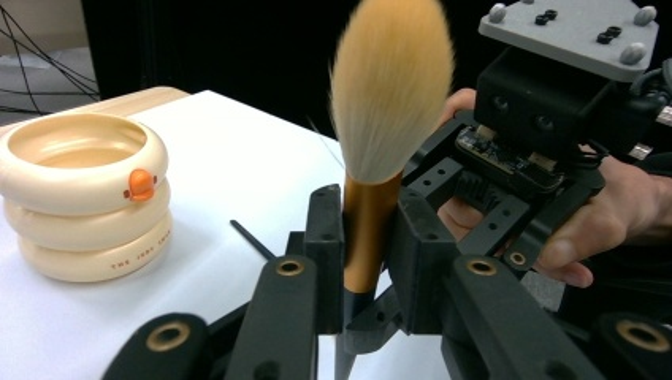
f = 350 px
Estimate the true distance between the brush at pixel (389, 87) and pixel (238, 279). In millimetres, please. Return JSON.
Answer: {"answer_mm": 260}
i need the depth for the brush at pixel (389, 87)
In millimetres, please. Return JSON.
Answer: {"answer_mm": 62}
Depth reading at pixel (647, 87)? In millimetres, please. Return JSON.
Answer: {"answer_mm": 125}
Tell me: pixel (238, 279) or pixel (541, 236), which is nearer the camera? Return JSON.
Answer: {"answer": "pixel (541, 236)"}
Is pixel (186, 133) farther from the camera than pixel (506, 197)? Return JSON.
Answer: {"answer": true}
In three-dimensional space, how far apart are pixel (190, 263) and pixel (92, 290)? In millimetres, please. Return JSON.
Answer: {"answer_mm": 70}
